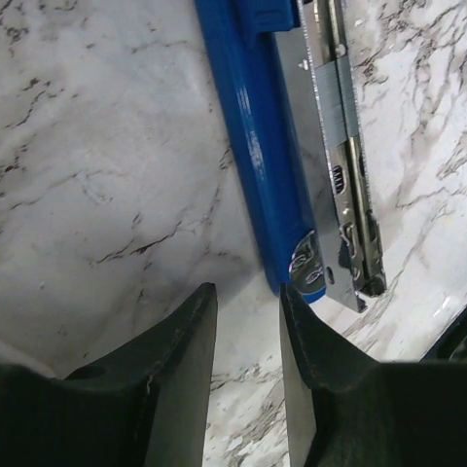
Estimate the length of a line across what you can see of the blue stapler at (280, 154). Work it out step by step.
Actual size ≈ 4.0 cm
Edges: (236, 162), (359, 142)
Size in the image = √((359 − 236)² + (162 − 142)²) = 125 px
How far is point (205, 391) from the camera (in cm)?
11.4
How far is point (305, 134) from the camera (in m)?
0.129
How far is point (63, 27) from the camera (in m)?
0.100
